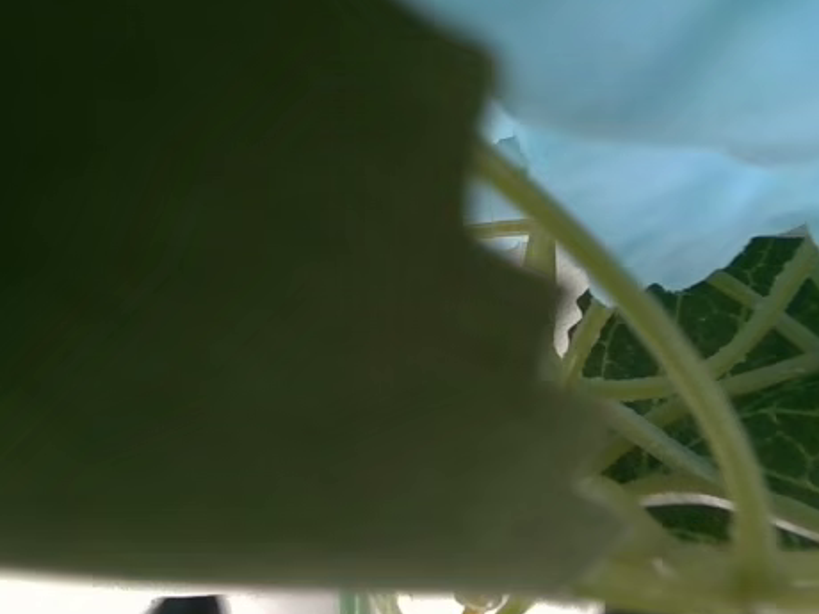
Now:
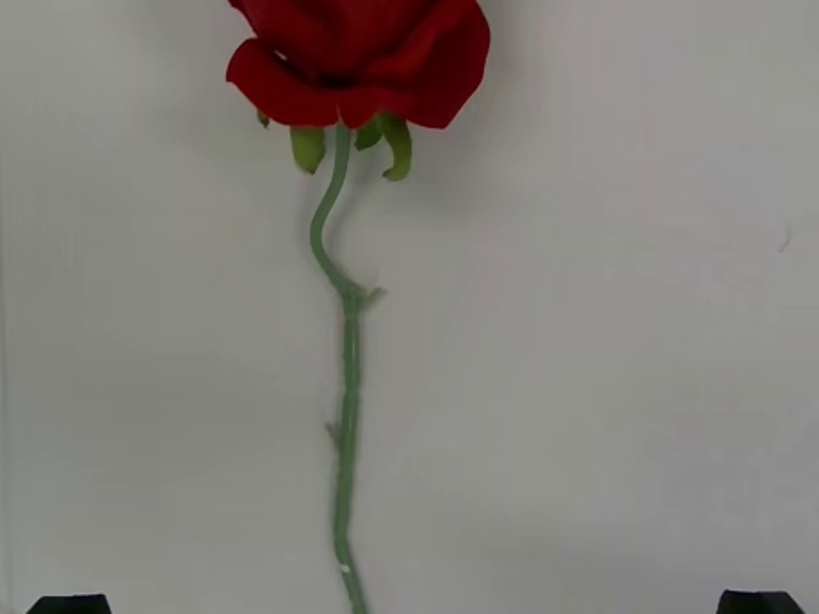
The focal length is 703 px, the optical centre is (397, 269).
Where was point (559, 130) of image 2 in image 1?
out of view
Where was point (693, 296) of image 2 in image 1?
out of view
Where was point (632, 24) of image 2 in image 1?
out of view
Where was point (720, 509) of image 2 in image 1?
out of view
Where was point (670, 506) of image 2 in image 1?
out of view
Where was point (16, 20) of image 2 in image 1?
out of view
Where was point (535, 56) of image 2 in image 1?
out of view
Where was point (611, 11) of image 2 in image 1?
out of view
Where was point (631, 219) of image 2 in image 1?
out of view
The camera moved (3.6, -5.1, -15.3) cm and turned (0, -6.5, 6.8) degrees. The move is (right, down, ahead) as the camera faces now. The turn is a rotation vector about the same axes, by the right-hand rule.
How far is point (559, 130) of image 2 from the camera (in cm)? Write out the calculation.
In image 1: out of view, so can't triangulate
Depth by eye ≈ 22.2 cm
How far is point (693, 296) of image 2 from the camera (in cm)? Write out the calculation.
In image 1: out of view, so can't triangulate
Depth by eye ≈ 23.0 cm
